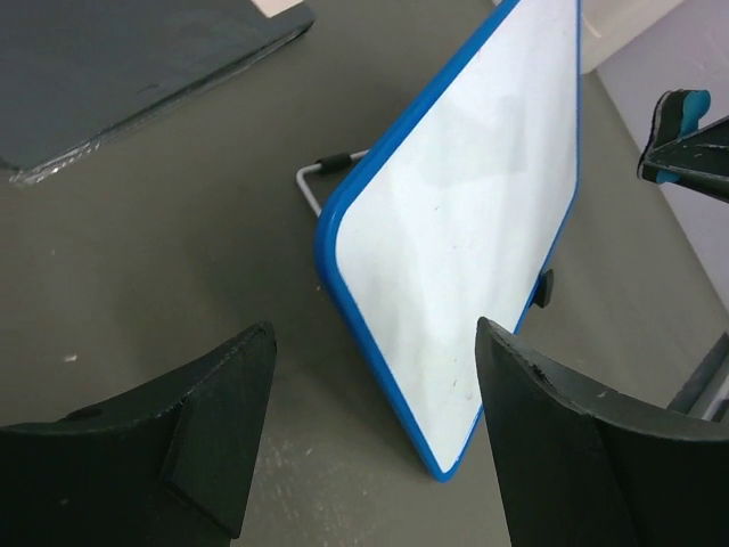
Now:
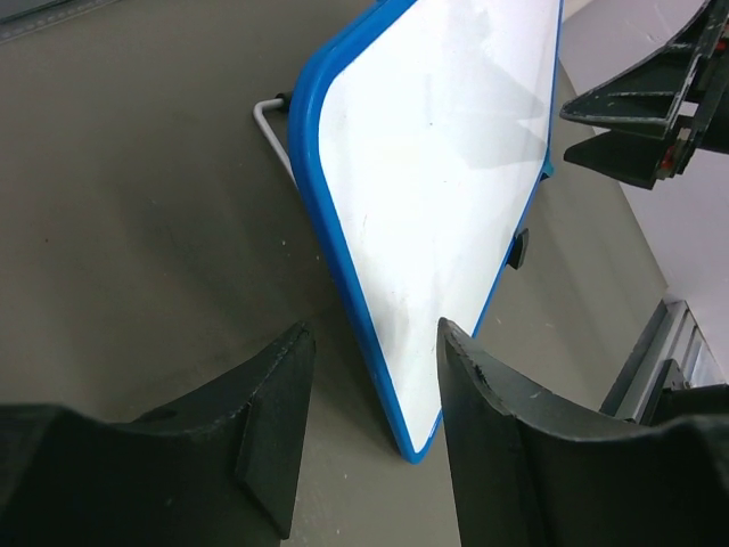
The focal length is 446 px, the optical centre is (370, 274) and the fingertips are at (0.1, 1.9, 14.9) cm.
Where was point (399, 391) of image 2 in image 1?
[419, 416]
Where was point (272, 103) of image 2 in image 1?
[312, 168]
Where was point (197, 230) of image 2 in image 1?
[245, 280]
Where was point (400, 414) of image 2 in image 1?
[423, 438]
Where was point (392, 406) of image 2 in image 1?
[413, 430]
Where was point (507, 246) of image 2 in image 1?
[532, 287]
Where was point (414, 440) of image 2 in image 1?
[440, 461]
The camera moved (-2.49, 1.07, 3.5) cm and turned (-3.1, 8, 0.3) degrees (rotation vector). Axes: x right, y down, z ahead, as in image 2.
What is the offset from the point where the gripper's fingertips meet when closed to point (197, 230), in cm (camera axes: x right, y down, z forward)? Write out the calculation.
In image 1: (245, 280)
Lens distortion: small
Corrected for the turn = (245, 280) rotated by (3.1, -8, -0.3) degrees = (174, 256)
Parallax in y = 256 − 230 = 26 px
Pixels from centre = 256 − 274 = -18 px
Depth = (focal length × move down − pixels from centre × move ahead) ÷ parallax = (446 × 1.07 − (-18) × 3.5) ÷ 26 = (477.22 − (-63)) ÷ 26 = 540.22 ÷ 26 = 20.8 cm
Right of the camera = (x − centre x) × depth ÷ focal length = (197 − 370) × 20.8 ÷ 446 = -8.1 cm
Down from the camera = (y − centre y) × depth ÷ focal length = (230 − 274) × 20.8 ÷ 446 = -2.1 cm
Offset = (right, down, depth) − fingertips = (-8.1, -2.1, 20.8) − (0.1, 1.9, 14.9) = (-8.2, -4.0, 5.9) cm
If I closed now, would that point be between the fingertips? no
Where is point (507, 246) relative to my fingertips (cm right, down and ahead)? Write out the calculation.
In image 1: (532, 287)
Lens distortion: small
Corrected for the turn = (532, 287) rotated by (3.1, -8, -0.3) degrees = (464, 262)
Parallax in x = 464 − 507 = -43 px
Pixels from centre = 464 − 370 = 94 px
Depth = (focal length × move right − pixels from centre × move ahead) ÷ parallax = (446 × (-2.49) − 94 × 3.5) ÷ (-43) = (-1110.54 − 329) ÷ (-43) = -1439.54 ÷ (-43) = 33.5 cm
Right of the camera = (x − centre x) × depth ÷ focal length = (507 − 370) × 33.5 ÷ 446 = 10.3 cm
Down from the camera = (y − centre y) × depth ÷ focal length = (246 − 274) × 33.5 ÷ 446 = -2.1 cm
Offset = (right, down, depth) − fingertips = (10.3, -2.1, 33.5) − (0.1, 1.9, 14.9) = (10.2, -4.0, 18.6) cm
If I closed now, would that point be between the fingertips? no
